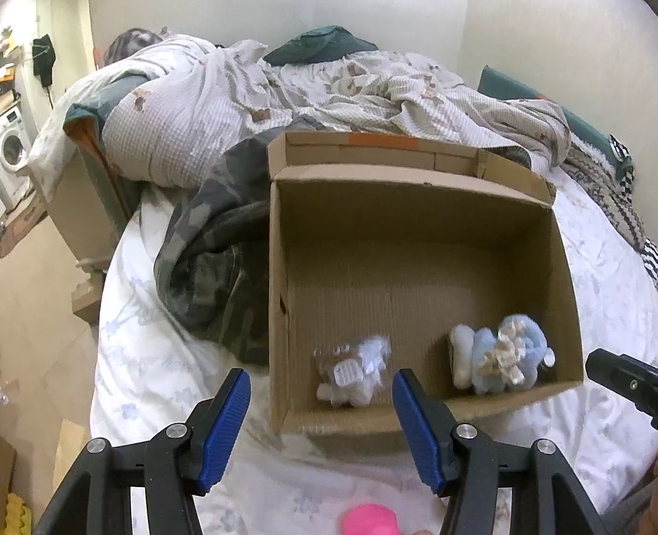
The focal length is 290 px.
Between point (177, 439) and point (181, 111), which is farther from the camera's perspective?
point (181, 111)

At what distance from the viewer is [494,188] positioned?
259 mm

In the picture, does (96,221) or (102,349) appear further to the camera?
(96,221)

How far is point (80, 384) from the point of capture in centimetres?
64.0

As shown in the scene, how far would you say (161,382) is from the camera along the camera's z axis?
9.34 inches

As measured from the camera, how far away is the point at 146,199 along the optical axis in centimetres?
43.6

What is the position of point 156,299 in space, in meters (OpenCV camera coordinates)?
(-0.202, 0.034, 0.298)

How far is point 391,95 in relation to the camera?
0.545 metres

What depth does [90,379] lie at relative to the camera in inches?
25.85

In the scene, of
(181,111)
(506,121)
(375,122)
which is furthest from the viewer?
(506,121)

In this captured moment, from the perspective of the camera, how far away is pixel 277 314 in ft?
0.651

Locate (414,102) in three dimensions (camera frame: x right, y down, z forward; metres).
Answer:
(0.161, -0.314, 0.470)

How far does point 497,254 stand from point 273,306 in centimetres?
29.4

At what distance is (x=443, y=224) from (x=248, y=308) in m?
0.217

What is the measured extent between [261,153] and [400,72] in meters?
0.780

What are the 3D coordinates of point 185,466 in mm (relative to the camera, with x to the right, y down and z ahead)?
(-38, 52, 57)

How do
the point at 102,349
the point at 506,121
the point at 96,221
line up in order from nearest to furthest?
the point at 102,349, the point at 96,221, the point at 506,121

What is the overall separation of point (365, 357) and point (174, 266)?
0.200m

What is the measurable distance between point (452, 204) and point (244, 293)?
0.217m

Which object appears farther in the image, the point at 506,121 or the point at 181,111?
the point at 506,121

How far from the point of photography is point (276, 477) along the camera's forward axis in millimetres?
193

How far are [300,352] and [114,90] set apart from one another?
53.3cm

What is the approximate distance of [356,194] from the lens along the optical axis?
23.8 cm
